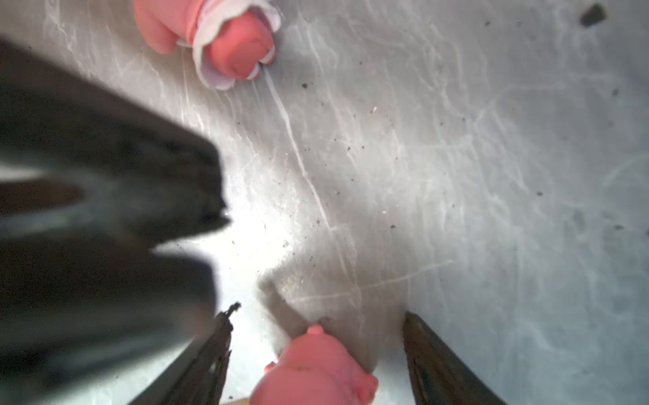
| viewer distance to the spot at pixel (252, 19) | 8.0 cm |
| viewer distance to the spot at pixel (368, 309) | 10.2 cm |
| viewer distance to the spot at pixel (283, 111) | 10.6 cm |
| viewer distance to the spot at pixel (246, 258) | 11.4 cm |
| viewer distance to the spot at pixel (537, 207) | 8.5 cm |
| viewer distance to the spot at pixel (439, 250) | 9.4 cm |
